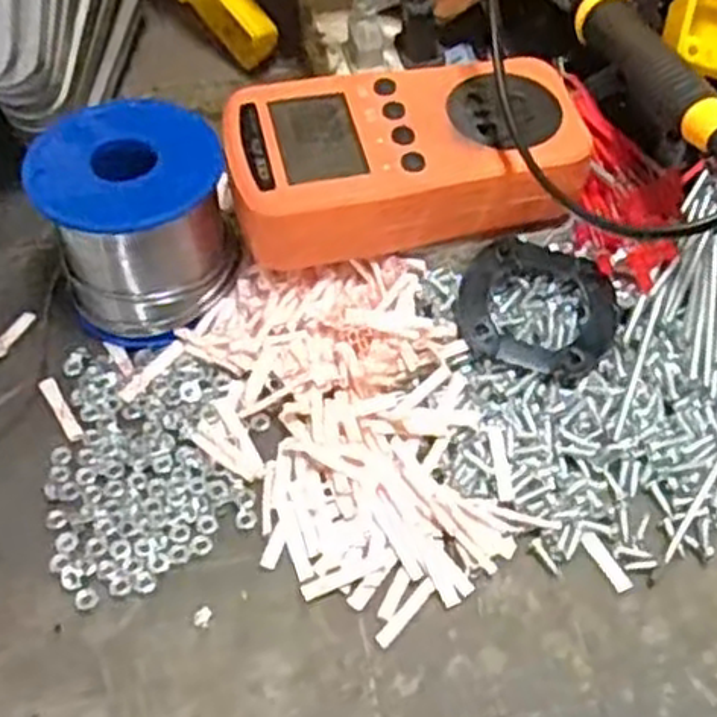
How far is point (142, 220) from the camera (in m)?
0.316
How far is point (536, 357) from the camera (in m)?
0.345
